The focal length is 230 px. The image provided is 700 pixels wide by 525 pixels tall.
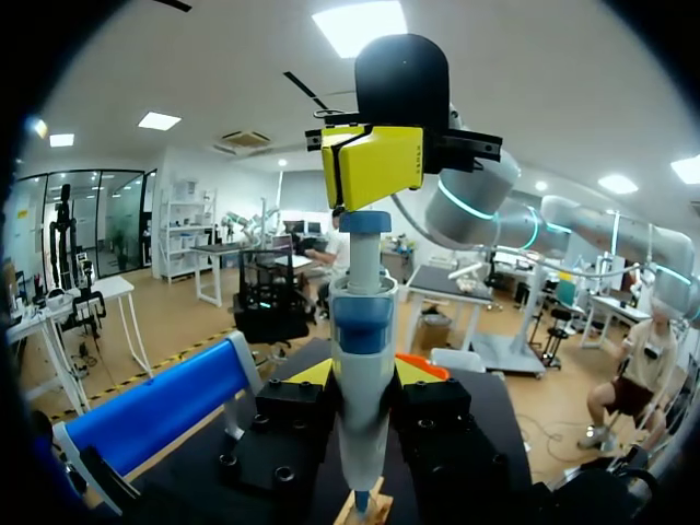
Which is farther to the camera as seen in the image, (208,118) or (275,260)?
(208,118)

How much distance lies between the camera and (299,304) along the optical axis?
171.8 cm

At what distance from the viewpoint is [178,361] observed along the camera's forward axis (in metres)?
1.42

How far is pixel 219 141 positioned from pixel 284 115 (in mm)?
1763

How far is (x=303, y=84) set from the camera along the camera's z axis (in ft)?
5.84

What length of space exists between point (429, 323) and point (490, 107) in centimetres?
243.1

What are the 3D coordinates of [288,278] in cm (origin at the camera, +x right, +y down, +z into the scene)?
(-54.1, 5.1, 171.1)

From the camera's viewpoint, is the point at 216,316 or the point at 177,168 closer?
the point at 216,316

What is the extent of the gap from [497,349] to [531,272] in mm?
3120

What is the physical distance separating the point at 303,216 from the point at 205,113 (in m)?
3.97

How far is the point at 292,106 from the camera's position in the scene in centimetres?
228.0

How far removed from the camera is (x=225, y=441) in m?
0.31

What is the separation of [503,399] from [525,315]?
6.415ft

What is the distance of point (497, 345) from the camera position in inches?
85.55

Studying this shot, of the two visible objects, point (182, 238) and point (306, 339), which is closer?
point (306, 339)

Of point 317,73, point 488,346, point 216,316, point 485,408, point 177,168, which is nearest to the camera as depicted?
point 485,408

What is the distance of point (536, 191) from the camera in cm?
391.5

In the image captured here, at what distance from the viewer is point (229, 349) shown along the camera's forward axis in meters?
0.25

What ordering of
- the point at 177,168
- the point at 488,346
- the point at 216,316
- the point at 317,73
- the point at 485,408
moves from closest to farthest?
1. the point at 485,408
2. the point at 317,73
3. the point at 488,346
4. the point at 216,316
5. the point at 177,168

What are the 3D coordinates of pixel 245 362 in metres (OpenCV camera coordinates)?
(-0.150, 0.120, 0.264)

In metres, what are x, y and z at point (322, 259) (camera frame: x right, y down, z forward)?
(-0.407, -0.130, 2.517)

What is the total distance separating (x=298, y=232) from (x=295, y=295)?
14.441ft

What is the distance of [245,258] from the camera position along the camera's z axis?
5.029ft
